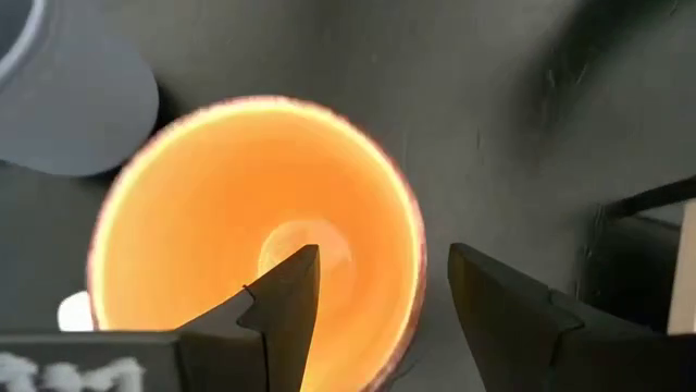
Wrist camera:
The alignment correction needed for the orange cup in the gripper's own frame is 2.8 centimeters to the left and 2.6 centimeters up.
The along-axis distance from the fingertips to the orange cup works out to 2.2 centimeters.
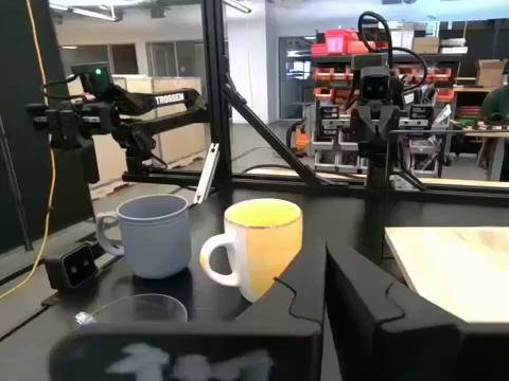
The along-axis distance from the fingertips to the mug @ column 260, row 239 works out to 21.0 centimeters.
